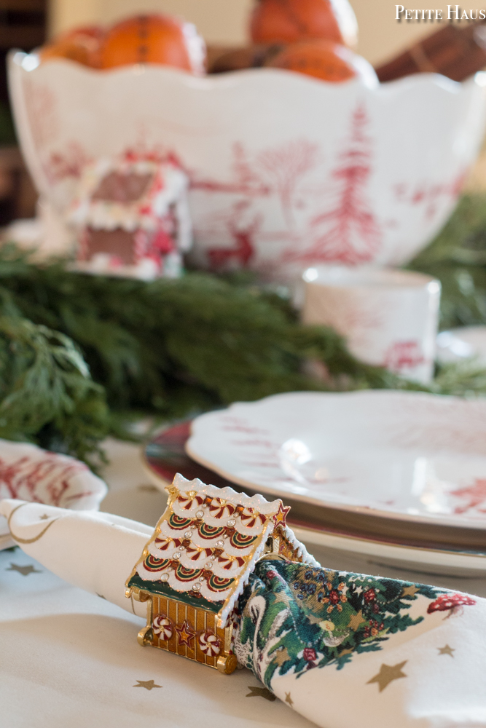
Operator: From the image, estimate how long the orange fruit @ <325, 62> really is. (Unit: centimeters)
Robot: 6.5
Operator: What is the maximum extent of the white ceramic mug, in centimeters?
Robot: 9.1
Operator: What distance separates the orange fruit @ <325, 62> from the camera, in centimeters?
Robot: 71.0
